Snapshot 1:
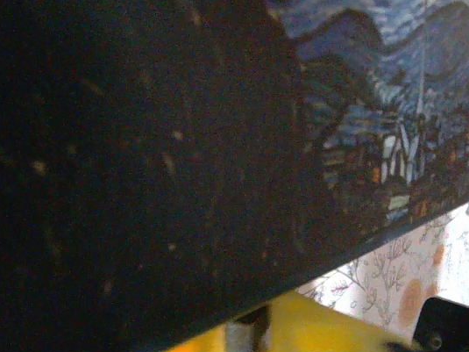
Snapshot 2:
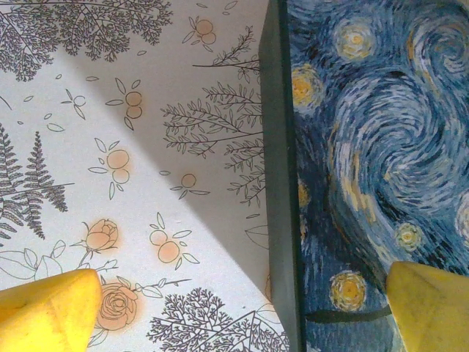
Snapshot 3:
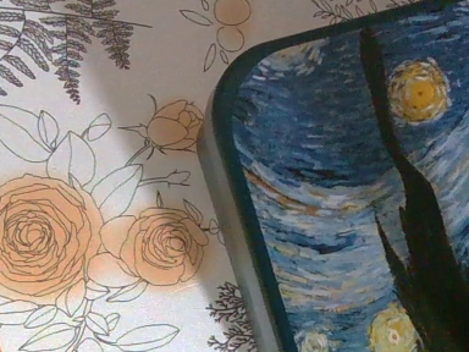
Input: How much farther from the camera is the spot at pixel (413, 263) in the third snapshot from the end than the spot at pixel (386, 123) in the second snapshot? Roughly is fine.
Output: 160 mm
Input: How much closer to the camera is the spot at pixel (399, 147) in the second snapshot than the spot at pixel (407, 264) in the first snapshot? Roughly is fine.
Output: 154 mm
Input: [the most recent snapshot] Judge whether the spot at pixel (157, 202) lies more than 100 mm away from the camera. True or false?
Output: true
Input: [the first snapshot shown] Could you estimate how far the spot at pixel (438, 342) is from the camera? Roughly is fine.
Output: 157 mm
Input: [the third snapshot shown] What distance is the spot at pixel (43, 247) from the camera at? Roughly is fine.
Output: 153 mm
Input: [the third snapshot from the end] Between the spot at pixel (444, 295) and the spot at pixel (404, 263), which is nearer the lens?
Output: the spot at pixel (404, 263)
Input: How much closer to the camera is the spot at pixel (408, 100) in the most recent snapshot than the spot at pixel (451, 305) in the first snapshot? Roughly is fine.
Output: 66 mm
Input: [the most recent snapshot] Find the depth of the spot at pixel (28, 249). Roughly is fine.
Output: 152 mm
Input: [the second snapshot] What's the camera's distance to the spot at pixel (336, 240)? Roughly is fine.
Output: 98 mm
